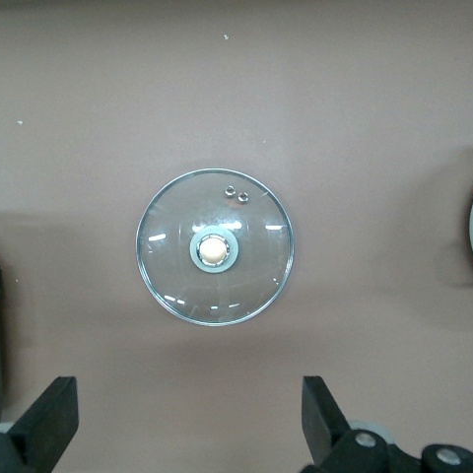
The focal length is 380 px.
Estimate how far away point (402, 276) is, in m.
0.58
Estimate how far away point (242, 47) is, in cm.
56.6
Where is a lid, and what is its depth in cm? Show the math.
Position in the image: (215, 232)
Endpoints: (137, 246), (293, 246)
Apparent span = 293 - 137 = 156 px
Real span ~ 23.8 cm
Distance from the camera = focal length * real span / apparent span = 380 * 23.8 / 156 = 58.0 cm
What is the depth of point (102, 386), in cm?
60.2
